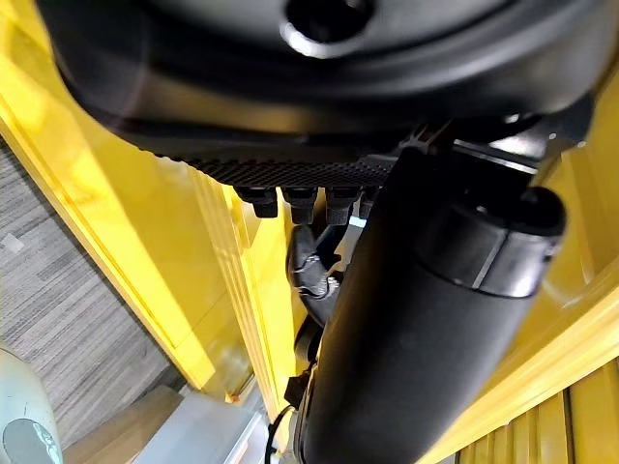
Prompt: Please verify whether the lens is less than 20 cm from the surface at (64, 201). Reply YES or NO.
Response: NO

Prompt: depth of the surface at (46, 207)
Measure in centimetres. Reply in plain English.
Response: From the viewpoint of this photo, the surface at (46, 207) is 68.3 cm away.

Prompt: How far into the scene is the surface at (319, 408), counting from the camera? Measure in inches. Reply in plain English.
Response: Looking through the camera, the surface at (319, 408) is about 3.3 in away.

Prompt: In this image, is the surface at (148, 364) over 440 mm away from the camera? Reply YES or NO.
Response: YES

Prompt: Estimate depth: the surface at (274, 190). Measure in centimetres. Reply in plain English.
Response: The camera is separated from the surface at (274, 190) by 14.3 cm.

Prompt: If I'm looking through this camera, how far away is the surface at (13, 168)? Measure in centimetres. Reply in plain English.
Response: Along the camera's viewing axis, the surface at (13, 168) is 60.0 cm out.

